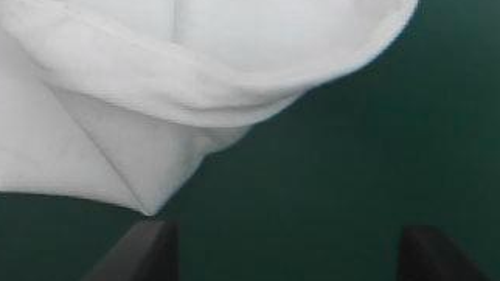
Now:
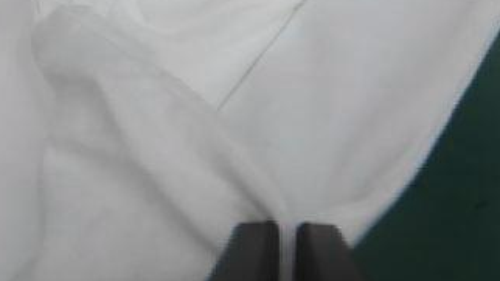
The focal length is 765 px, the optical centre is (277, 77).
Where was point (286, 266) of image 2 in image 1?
on the gripper
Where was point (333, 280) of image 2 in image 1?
on the gripper
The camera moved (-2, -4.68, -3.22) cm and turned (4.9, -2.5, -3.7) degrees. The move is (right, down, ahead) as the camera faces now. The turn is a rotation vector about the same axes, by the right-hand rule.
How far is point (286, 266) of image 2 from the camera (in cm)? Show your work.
Match in image 1: it moves with the camera, so can't triangulate
Estimated depth ~ 10.9 cm
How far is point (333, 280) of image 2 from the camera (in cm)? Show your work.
Match in image 1: it moves with the camera, so can't triangulate
Estimated depth ~ 9.7 cm
